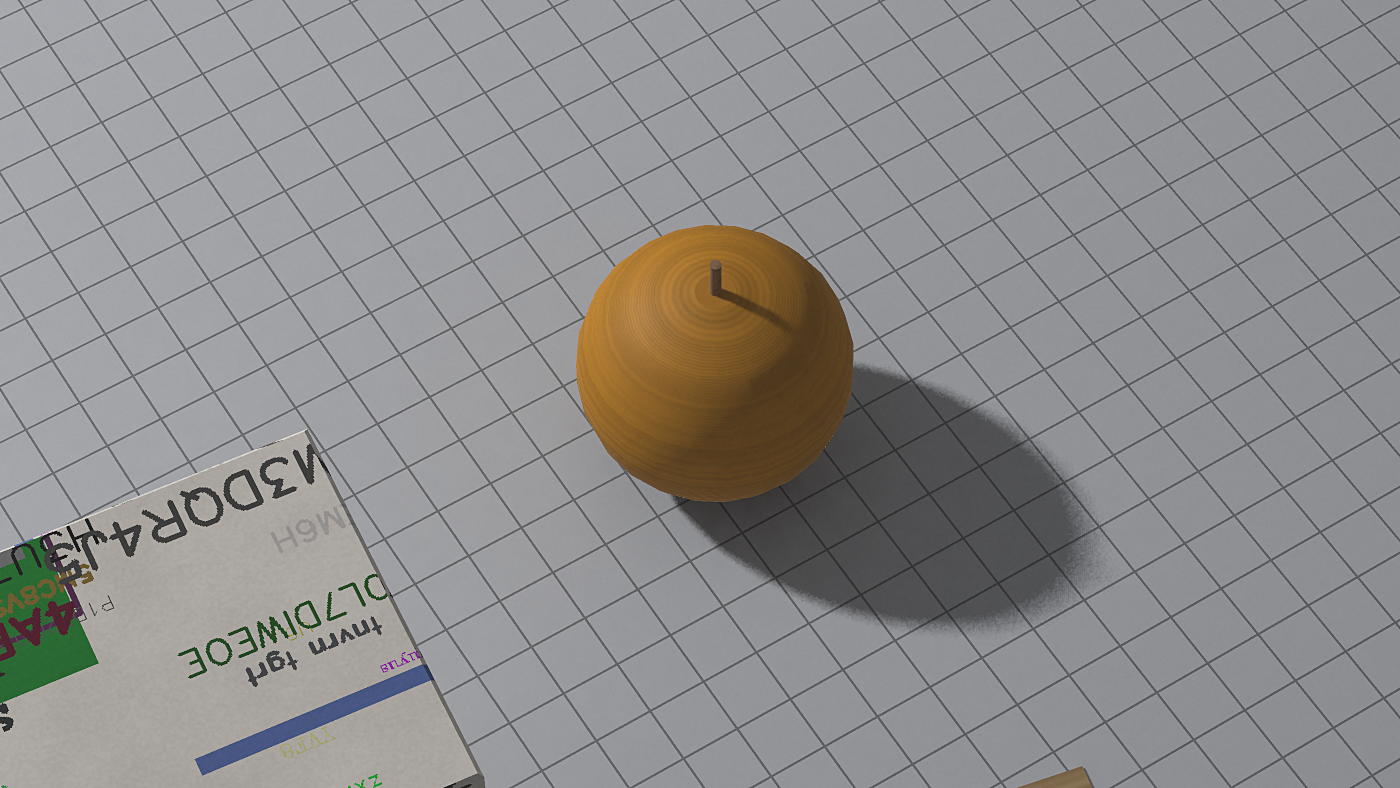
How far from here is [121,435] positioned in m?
0.897

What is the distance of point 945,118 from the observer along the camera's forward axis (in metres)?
0.946

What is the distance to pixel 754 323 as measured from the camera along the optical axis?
2.779 feet

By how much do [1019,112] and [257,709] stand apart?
1.158 ft

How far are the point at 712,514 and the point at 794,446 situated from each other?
0.126 feet

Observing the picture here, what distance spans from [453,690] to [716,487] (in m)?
0.073

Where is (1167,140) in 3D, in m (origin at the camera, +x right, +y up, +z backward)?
(0.112, 0.061, -0.943)

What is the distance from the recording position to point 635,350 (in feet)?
2.785

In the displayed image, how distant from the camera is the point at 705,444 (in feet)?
2.784

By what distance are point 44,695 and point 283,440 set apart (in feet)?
0.204

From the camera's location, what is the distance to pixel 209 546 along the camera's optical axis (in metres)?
0.669

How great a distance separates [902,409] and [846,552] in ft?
0.133

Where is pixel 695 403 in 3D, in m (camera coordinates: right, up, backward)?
(-0.001, -0.002, -0.845)

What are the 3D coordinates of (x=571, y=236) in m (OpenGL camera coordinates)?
(-0.030, 0.037, -0.928)

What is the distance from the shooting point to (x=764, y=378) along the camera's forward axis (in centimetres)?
84.6

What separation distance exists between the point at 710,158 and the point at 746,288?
96 millimetres

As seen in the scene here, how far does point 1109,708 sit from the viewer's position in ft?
2.818

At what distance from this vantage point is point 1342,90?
951 millimetres
